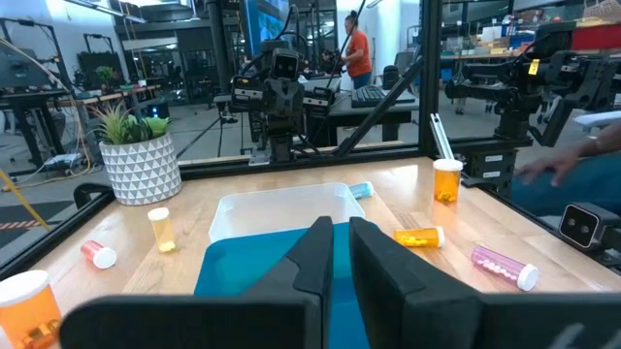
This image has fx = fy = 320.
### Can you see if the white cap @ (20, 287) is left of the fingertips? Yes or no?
Yes

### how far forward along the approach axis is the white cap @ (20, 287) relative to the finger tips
About 14 centimetres

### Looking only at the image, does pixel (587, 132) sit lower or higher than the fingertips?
Higher

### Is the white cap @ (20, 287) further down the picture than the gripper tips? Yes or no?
Yes

